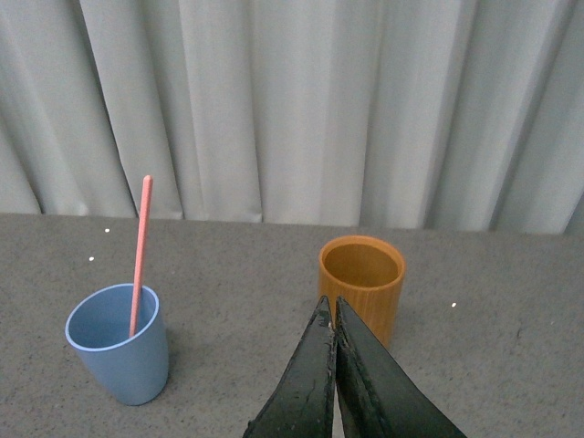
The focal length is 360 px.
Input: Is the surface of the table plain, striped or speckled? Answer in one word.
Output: Speckled
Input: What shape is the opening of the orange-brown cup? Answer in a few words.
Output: Round
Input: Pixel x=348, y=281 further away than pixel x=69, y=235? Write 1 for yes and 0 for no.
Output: 0
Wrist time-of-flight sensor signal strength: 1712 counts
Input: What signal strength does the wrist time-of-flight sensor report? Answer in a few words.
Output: 1712 counts
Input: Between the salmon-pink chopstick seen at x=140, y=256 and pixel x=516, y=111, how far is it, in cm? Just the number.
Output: 52.7
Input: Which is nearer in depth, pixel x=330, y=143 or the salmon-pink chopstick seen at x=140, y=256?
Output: salmon-pink chopstick seen at x=140, y=256
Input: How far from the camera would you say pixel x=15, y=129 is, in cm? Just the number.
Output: 60.4
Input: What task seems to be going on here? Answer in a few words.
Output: Moving a stick between cups
